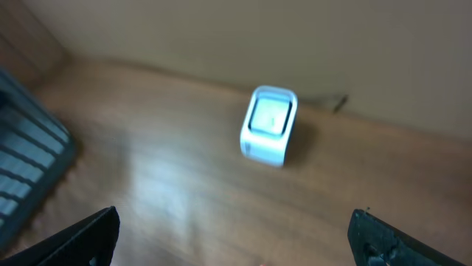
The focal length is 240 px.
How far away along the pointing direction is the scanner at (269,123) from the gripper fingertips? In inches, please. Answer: I'd say 13.7 in.
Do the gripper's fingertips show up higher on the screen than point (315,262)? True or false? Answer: True.
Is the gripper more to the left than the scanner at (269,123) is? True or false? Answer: True.
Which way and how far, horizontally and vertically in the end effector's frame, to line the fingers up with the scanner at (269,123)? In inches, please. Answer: Go 2.6 in to the right and 4.0 in down.
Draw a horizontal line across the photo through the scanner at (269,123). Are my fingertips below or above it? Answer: In the photo, the fingertips are below the scanner at (269,123).
